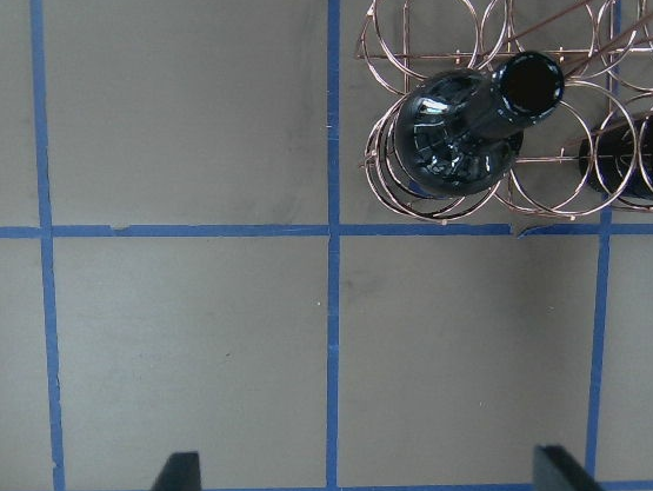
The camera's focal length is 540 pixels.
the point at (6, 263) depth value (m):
0.461
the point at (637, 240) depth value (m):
0.476
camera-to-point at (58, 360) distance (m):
0.471
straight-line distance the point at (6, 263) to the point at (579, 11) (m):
0.527
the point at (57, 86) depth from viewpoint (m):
0.449
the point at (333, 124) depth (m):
0.458
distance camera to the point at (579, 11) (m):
0.455
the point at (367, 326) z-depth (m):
0.476
